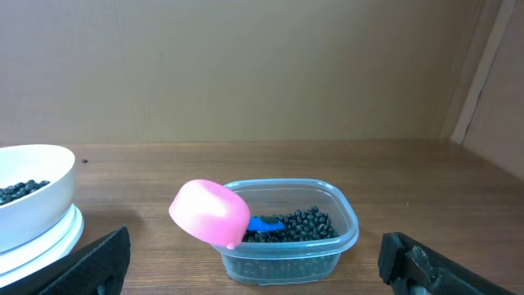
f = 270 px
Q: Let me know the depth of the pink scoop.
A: About 217 millimeters
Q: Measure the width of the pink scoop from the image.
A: About 68 millimeters
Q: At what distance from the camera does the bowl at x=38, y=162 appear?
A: About 368 millimeters
